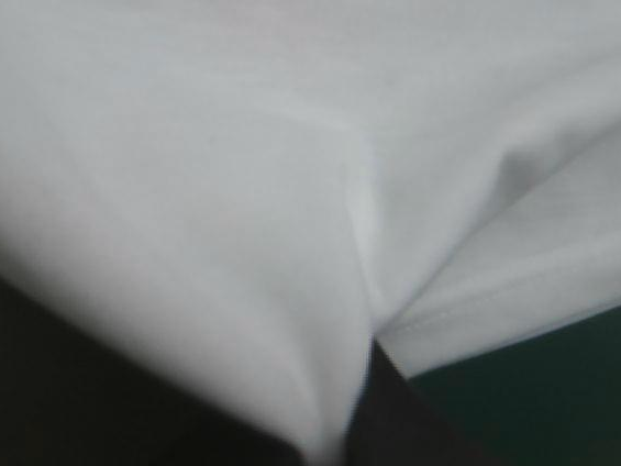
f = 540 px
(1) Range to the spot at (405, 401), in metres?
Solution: 0.081 metres
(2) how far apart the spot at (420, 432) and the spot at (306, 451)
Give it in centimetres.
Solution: 1.5 centimetres
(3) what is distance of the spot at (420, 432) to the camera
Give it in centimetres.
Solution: 7.3 centimetres
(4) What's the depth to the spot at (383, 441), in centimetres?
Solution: 7.0 centimetres
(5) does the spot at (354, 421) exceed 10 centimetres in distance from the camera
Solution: No
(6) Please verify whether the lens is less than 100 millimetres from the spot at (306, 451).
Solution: Yes
